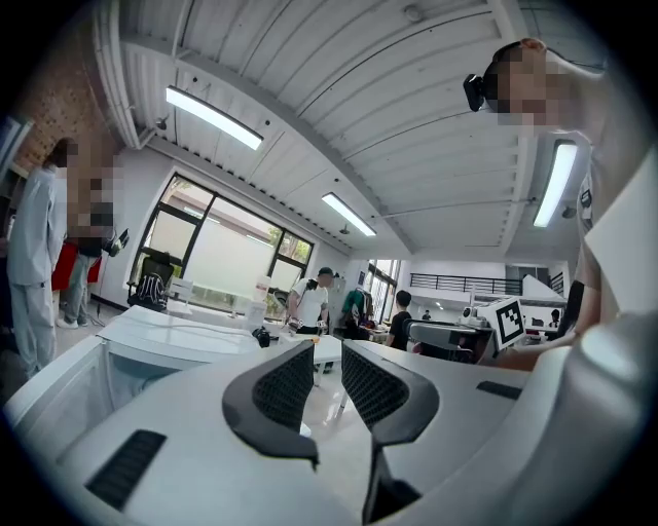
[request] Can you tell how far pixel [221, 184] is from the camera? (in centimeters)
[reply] 245.1
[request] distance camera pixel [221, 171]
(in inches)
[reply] 90.6
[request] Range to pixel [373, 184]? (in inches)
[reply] 79.5
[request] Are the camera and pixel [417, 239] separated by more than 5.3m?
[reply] no
